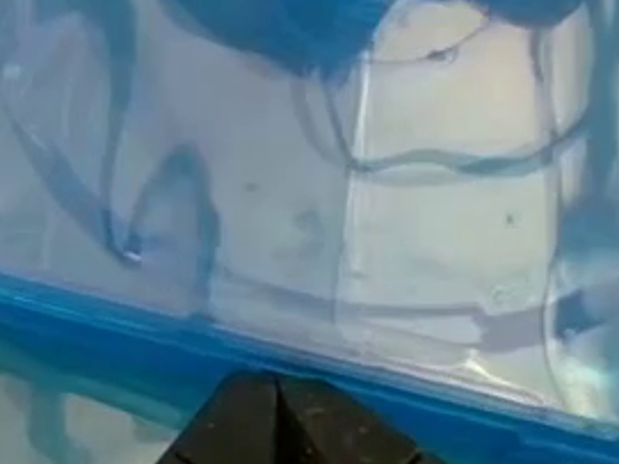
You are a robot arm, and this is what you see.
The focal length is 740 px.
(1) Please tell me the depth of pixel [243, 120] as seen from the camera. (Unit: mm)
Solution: 142 mm
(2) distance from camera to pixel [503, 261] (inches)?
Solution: 5.2 in
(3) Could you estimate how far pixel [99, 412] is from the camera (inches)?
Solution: 4.3 in
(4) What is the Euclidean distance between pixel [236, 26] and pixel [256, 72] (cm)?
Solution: 1.3 cm
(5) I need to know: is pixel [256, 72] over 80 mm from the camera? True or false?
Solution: true
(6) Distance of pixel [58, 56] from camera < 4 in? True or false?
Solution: false
